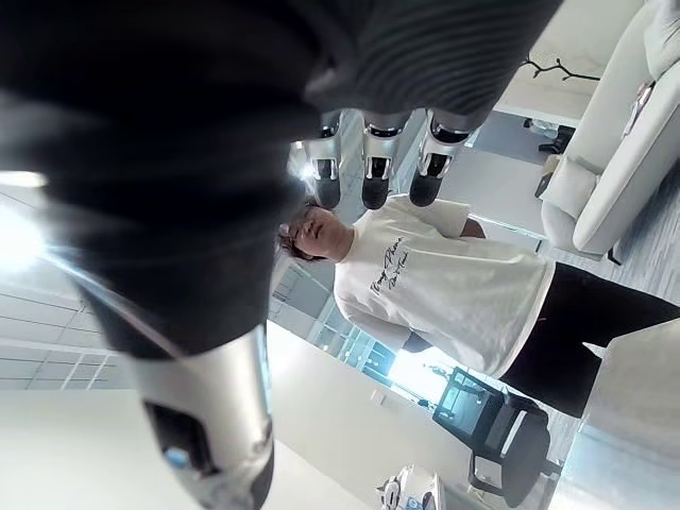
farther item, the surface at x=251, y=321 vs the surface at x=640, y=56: surface at x=640, y=56
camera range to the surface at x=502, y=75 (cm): 7
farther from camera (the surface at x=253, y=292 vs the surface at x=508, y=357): surface at x=508, y=357
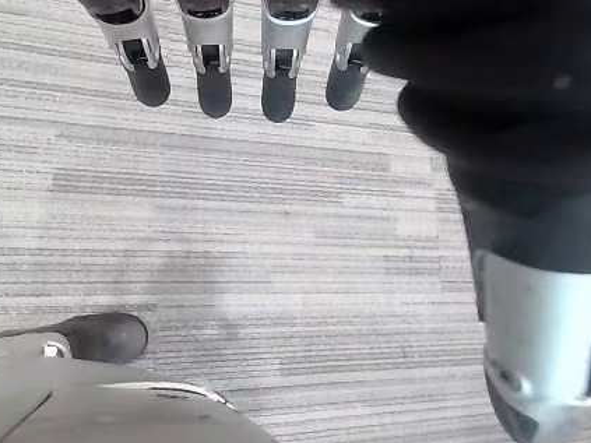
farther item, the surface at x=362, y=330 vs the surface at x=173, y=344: surface at x=362, y=330
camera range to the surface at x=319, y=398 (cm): 61
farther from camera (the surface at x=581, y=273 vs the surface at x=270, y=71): surface at x=270, y=71
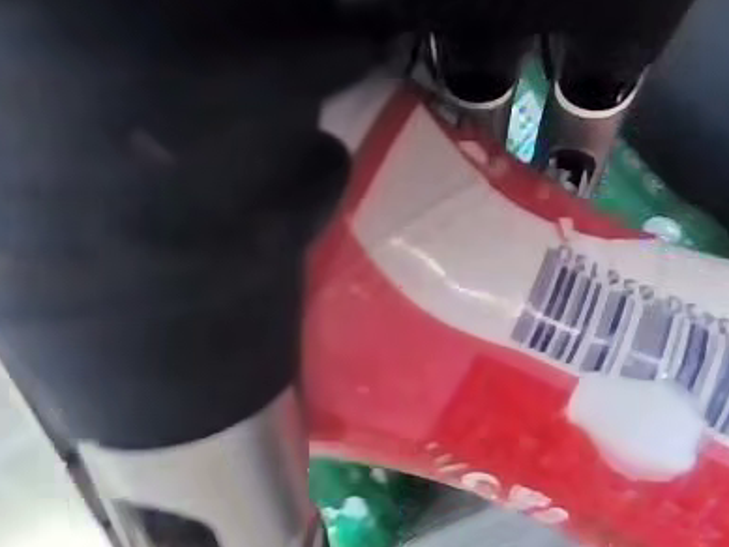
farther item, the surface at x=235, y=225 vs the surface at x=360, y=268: surface at x=360, y=268
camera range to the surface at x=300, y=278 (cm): 7
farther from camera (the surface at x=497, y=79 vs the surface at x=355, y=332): surface at x=497, y=79
